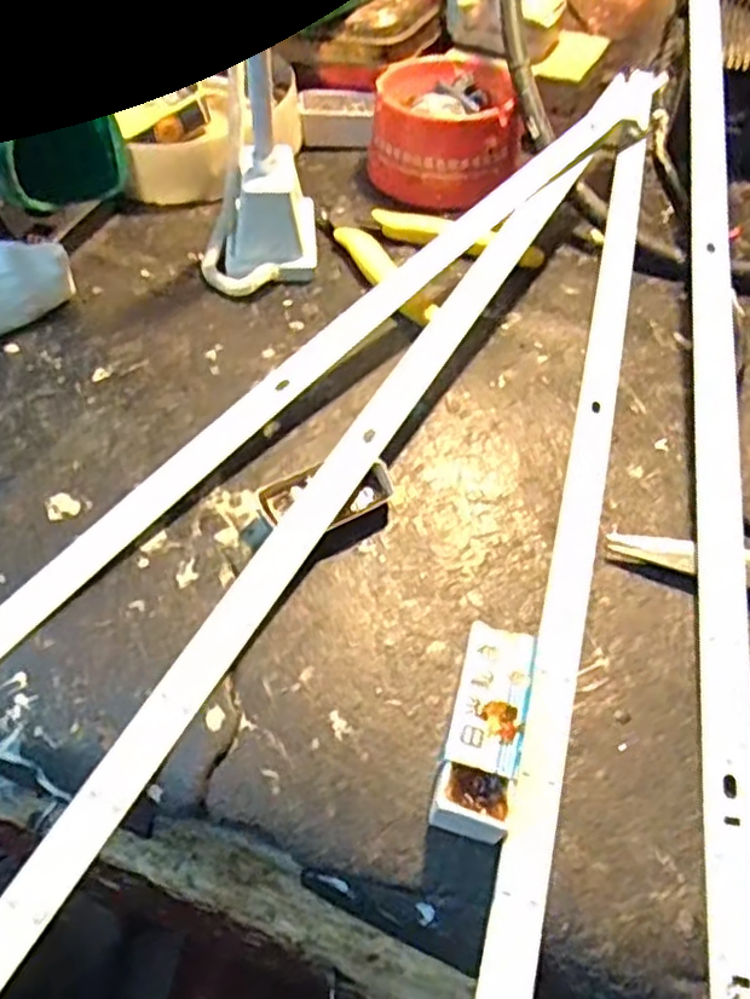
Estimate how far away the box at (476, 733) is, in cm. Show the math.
Edge pixels: (511, 632), (465, 838)
Real size ≈ 6.4 cm
Size in the image = √((511 - 465)² + (838 - 632)²) = 211 px
Focal length ≈ 780 px
Distance from the camera = focal length × real size / size in the image = 780 × 6.4 / 211 = 23.7 cm
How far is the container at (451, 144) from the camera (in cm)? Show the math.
Edge pixels: (443, 55), (443, 213)
Real size ≈ 8.9 cm
Size in the image = 213 - 55 = 158 px
Distance from the camera = focal length × real size / size in the image = 780 × 8.9 / 158 = 43.9 cm
